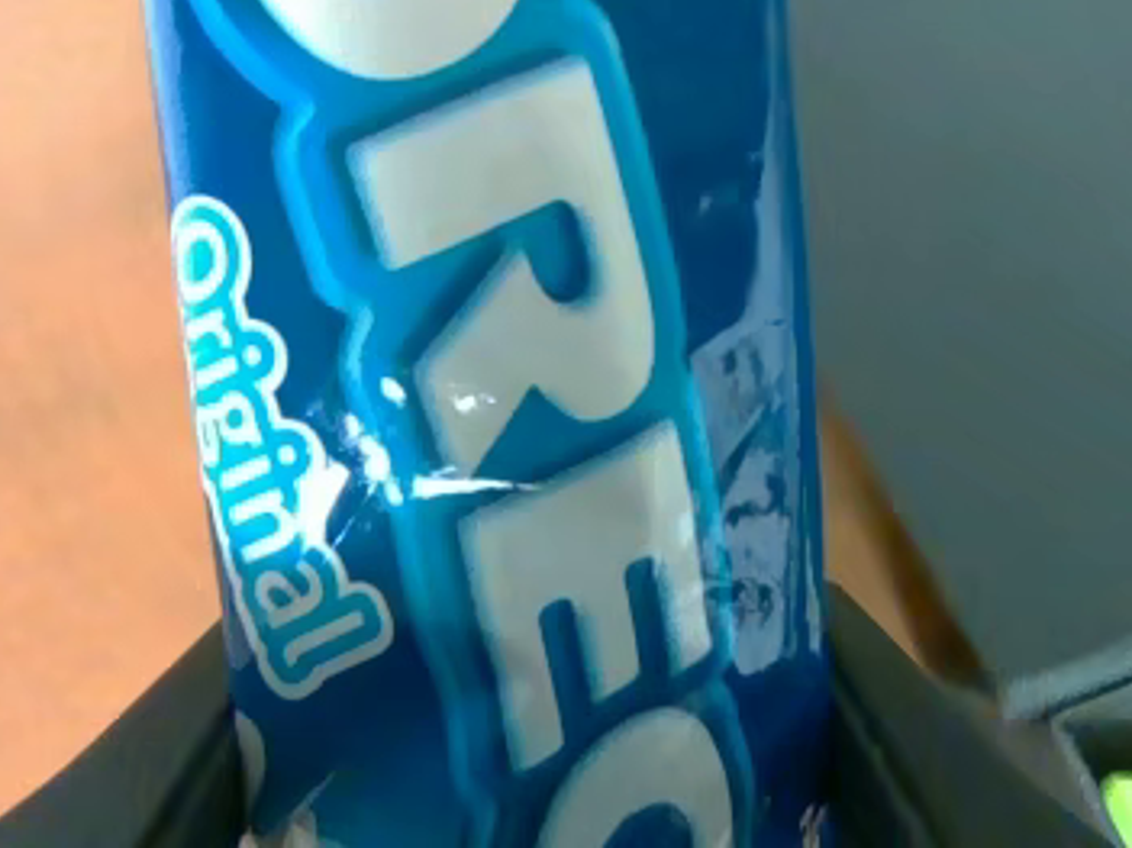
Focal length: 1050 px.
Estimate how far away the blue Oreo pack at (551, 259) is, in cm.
6.8
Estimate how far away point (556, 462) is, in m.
0.065
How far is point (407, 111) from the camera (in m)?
0.063
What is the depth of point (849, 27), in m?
0.278
